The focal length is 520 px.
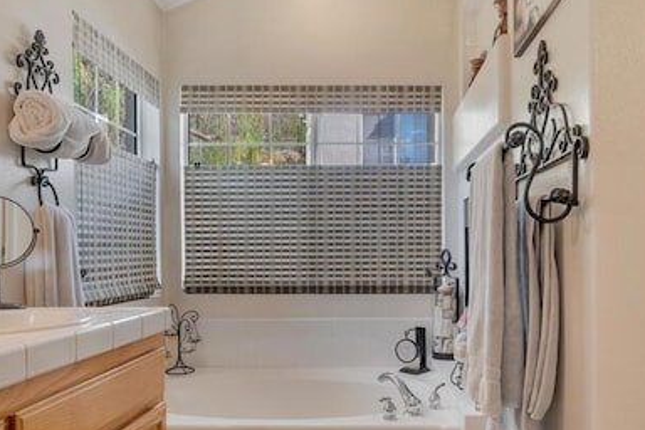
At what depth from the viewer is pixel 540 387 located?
1260mm

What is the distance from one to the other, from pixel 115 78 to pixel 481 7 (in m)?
1.91

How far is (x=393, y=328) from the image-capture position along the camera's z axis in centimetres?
305

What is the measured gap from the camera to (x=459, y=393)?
2.28 metres

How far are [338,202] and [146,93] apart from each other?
1.25 metres

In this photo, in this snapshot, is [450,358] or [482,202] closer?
[482,202]

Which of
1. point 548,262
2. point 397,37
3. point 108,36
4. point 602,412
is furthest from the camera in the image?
point 397,37

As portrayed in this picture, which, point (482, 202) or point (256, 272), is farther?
point (256, 272)

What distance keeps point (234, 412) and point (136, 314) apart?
1.70 metres

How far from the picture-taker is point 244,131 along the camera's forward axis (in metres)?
3.32

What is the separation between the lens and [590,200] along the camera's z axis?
1121 mm

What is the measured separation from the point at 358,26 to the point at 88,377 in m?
2.68

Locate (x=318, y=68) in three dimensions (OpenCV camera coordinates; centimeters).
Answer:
(-1, -88, 328)

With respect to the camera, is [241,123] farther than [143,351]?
Yes

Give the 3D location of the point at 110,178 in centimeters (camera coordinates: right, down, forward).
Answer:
(-103, -17, 270)

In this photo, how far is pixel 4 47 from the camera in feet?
6.49

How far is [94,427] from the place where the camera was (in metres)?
1.15

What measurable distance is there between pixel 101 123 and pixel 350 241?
145 cm

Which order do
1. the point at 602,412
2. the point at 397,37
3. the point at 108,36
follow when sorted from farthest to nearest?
the point at 397,37
the point at 108,36
the point at 602,412

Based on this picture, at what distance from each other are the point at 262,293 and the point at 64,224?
1373 millimetres

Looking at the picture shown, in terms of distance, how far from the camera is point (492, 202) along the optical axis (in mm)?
1352

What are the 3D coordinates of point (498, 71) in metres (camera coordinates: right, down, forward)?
(0.65, -0.52, 1.92)

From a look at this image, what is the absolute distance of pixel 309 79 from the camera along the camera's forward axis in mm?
3279
